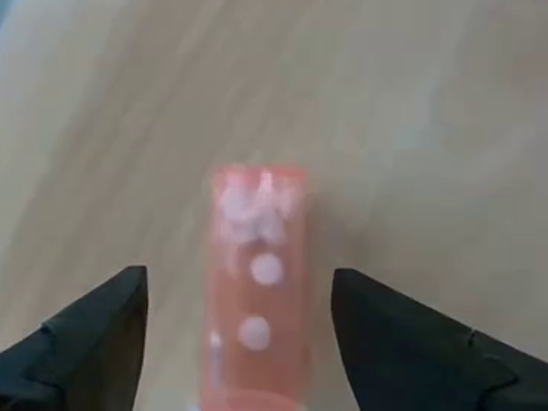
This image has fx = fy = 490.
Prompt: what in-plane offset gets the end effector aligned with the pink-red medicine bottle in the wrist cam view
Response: 0.2 cm to the right; 0.8 cm down

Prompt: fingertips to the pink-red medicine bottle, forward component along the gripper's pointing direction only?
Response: around 0.5 cm

